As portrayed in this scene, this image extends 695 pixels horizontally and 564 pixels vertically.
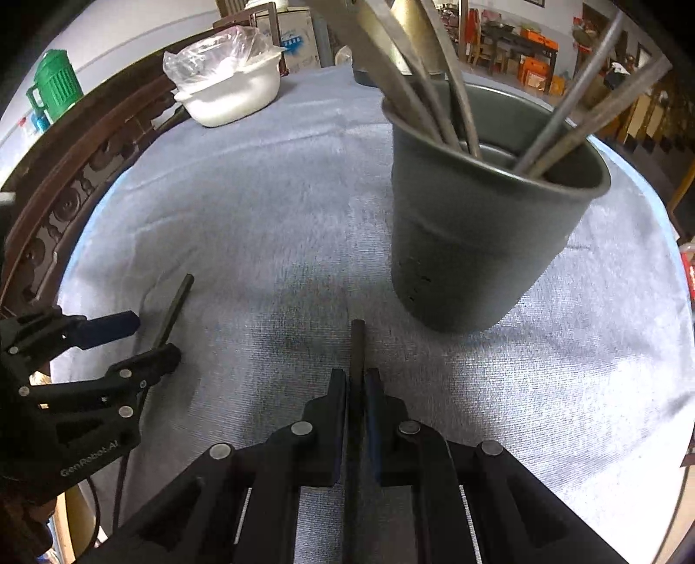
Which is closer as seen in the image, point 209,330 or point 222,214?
point 209,330

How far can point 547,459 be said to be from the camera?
0.094 m

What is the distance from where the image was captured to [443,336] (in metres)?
0.132

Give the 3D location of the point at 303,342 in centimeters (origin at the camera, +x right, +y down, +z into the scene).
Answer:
(-2.5, 1.9, 13.9)

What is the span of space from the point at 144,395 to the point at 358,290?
15.6 centimetres

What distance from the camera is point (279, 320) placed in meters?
0.145

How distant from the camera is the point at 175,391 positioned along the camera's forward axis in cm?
13.2

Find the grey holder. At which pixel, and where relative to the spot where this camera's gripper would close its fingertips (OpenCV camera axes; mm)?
(478, 242), offset (33, -54, -63)

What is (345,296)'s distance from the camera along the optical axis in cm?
14.8

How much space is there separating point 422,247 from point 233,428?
126 mm

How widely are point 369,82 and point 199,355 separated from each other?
1.397ft

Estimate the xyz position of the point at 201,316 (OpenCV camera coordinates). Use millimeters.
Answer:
(-96, 7, 152)

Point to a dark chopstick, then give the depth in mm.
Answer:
[358,342], 133 mm

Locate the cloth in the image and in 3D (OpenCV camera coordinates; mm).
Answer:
(269, 226), at (-59, -58, 180)

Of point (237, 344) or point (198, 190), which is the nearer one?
point (237, 344)

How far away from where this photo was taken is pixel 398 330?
0.448 ft

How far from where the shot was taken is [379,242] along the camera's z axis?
16.3 centimetres

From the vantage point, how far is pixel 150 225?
208mm

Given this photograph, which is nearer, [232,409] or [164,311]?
[232,409]
